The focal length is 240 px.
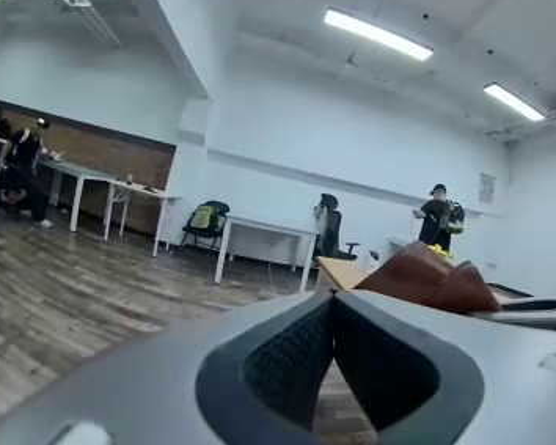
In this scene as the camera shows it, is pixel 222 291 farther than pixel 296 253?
No

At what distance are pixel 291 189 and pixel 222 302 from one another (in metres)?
1.865

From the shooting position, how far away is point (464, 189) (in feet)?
11.193

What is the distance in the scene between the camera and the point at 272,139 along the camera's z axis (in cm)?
325.7

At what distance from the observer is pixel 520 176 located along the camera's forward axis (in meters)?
3.089

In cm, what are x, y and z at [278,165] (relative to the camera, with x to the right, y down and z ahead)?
(-0.3, -80.1, 333.3)

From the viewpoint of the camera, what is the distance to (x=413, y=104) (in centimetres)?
316.8

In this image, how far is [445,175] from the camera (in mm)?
3361

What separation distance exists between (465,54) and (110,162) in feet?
17.543

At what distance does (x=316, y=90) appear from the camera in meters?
3.148

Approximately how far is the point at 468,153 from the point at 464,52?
2017 millimetres

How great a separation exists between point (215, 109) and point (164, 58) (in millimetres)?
1248

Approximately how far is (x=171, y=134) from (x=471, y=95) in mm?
4763

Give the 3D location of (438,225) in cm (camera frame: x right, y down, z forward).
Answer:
(207.6, 11.2, 266.0)

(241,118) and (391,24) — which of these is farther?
(241,118)

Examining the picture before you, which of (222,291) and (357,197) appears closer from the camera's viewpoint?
(222,291)

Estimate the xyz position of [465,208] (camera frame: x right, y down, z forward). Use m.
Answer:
(3.365, -0.133, 3.460)

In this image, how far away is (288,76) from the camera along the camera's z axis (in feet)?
10.232

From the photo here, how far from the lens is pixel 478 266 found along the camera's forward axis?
11.905 feet

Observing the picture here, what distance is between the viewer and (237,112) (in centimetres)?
319.1

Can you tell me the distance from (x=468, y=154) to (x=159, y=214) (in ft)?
17.425
